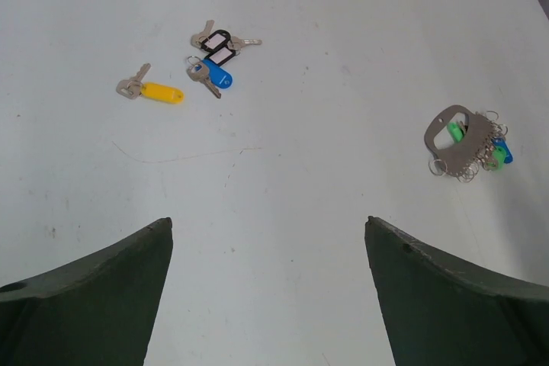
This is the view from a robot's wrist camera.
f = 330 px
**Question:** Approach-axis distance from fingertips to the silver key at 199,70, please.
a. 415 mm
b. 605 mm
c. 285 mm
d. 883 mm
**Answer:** c.

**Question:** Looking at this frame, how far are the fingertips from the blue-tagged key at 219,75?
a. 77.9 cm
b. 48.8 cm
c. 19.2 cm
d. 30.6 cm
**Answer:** d.

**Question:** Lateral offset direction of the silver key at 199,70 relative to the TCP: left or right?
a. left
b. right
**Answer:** a.

